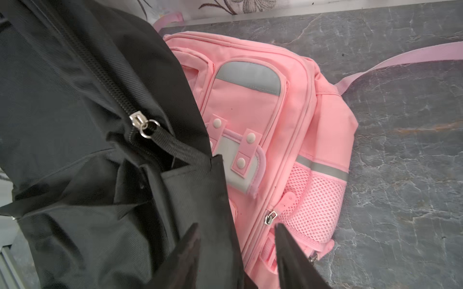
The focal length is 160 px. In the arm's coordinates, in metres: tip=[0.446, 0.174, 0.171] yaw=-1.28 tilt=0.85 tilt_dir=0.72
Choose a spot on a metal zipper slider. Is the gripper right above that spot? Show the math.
Metal zipper slider: pixel (270, 216)
Spot straight below the gripper: (274, 214)
Error right in the image: about -0.004 m
Error up in the image: about -0.002 m
Image right, in the arm's axes = (cos(yaw), sin(yaw)) = (cos(-1.28), sin(-1.28)) = (0.287, -0.958)
Image up, in the arm's axes = (-sin(yaw), cos(yaw)) = (0.958, 0.287)
Move = error right * image right + error up * image up = -0.004 * (0.287, -0.958) + (-0.002) * (0.958, 0.287) = (-0.003, 0.003) m
Target = tip + move = (0.446, 0.174) + (-0.003, 0.003) = (0.443, 0.177) m
Length of the move = sqrt((-0.003)^2 + 0.003^2) = 0.004 m
Lined up (within 0.02 m)? 0.004 < 0.02, so yes
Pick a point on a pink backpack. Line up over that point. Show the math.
Pink backpack: pixel (288, 125)
Spot straight below the gripper: (274, 214)
Error right in the image: about 0.025 m
Error up in the image: about 0.094 m
Image right, in the arm's axes = (cos(yaw), sin(yaw)) = (cos(-1.28), sin(-1.28)) = (0.287, -0.958)
Image up, in the arm's axes = (-sin(yaw), cos(yaw)) = (0.958, 0.287)
Move = error right * image right + error up * image up = 0.025 * (0.287, -0.958) + 0.094 * (0.958, 0.287) = (0.097, 0.003) m
Target = tip + move = (0.446, 0.174) + (0.097, 0.003) = (0.543, 0.177) m
Length of the move = sqrt(0.097^2 + 0.003^2) = 0.097 m
Already lined up (within 0.02 m)? 0.097 >= 0.02, so no
